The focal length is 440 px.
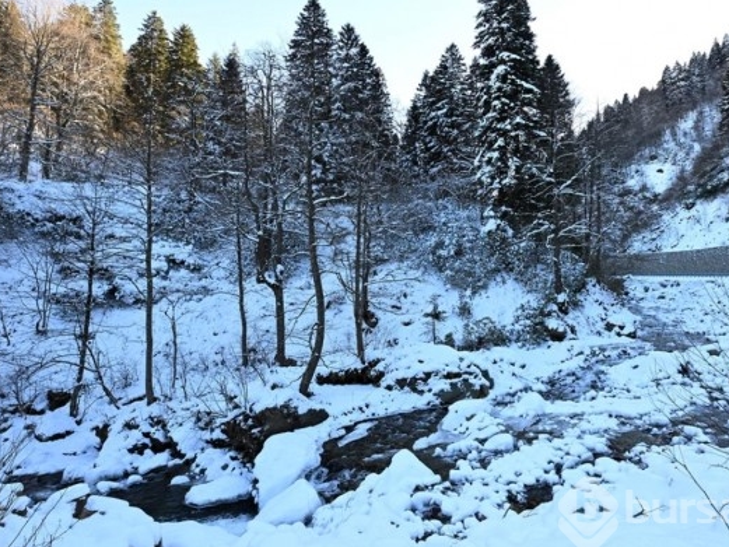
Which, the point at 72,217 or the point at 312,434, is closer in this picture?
the point at 312,434

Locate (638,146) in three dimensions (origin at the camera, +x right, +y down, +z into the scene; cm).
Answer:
(3977, -1848, 5934)

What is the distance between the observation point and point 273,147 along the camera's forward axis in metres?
14.5

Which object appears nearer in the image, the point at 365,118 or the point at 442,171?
the point at 365,118

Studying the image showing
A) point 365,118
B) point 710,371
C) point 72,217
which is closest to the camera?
point 710,371

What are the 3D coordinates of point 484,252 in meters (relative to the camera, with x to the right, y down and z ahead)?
(6.09, -1.06, 21.52)

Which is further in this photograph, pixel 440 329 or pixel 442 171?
pixel 442 171

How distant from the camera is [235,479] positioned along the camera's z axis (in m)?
9.71

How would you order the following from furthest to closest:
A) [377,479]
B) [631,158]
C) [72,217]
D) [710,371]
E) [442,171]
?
[631,158] > [442,171] > [72,217] > [710,371] > [377,479]

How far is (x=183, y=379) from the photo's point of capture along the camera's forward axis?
1637 centimetres

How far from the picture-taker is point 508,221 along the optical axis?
20433 millimetres

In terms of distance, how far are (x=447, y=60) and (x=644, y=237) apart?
30.0 meters

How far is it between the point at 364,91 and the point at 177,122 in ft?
35.7

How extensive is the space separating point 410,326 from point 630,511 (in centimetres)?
1455

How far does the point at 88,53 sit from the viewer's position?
98.9 ft

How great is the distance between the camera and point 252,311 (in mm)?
21390

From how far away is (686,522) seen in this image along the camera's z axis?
4.24m

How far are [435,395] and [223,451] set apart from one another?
5.77 meters

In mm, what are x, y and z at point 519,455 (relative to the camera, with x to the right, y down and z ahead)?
(2930, 3402, 8002)

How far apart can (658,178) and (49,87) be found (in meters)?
60.7

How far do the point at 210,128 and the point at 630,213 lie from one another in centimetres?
4446

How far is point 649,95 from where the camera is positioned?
2820 inches

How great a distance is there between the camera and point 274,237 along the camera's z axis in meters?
16.5
